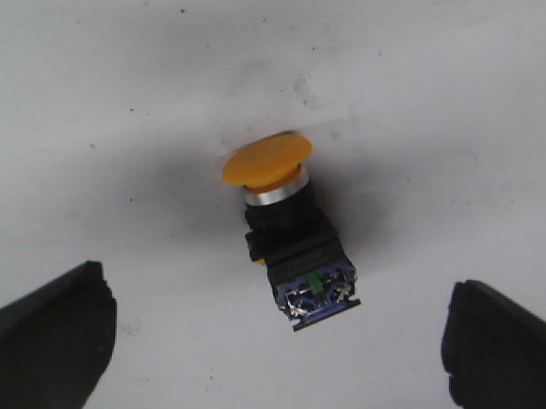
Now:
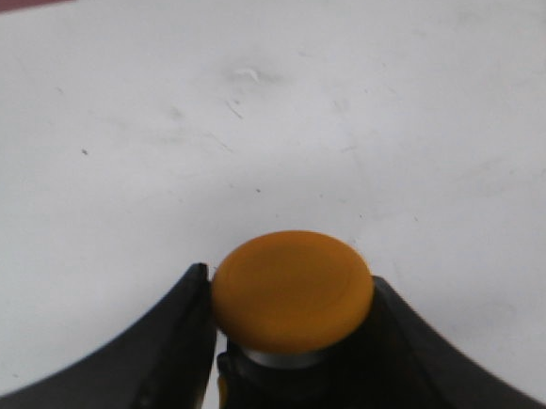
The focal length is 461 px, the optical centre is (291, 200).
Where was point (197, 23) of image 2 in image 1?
out of view
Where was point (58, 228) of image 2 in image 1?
out of view
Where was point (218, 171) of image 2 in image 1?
out of view
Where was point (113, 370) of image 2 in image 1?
on the gripper
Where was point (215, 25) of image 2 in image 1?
out of view
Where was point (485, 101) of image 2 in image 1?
out of view
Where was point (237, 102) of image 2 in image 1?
out of view
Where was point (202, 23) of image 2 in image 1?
out of view
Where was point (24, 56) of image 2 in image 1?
out of view
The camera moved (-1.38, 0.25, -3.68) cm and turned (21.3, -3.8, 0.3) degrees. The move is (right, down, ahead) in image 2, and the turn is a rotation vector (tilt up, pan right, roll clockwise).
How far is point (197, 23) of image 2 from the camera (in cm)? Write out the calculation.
Same point in image 1: out of view, so can't triangulate
Estimated depth ~ 25.0 cm
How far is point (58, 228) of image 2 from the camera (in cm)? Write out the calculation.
Same point in image 1: out of view, so can't triangulate
Estimated depth ~ 23.4 cm
